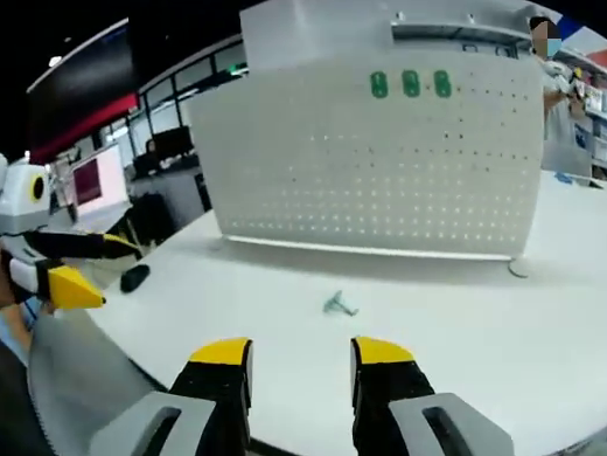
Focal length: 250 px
Find the real distance, not the image one, between the hook assembly at x=340, y=304 and the mounting plate at x=391, y=157. (Unit: centimeters)
25.1 cm.
Let me know whether the mounting plate at x=391, y=157 is farther from the camera than 60 cm. True or false?
False.
Does the hook assembly at x=340, y=304 or the spot at x=376, y=246 sit farther from the camera?
The spot at x=376, y=246.
Which is at a greater distance from the camera, the spot at x=266, y=433 or the spot at x=403, y=271?
The spot at x=403, y=271.
what is distance of the spot at x=174, y=125 to the camera
(Unit: centimeters)
410.1 cm.
Give me the range from the camera to the spot at x=230, y=208. (Unit: centimeters)
57.5 cm.
Would you say the spot at x=501, y=146 lies more than 21 cm from where the camera is? True or false?
True.
distance camera the spot at x=263, y=372
(Unit: centimeters)
27.8 cm.
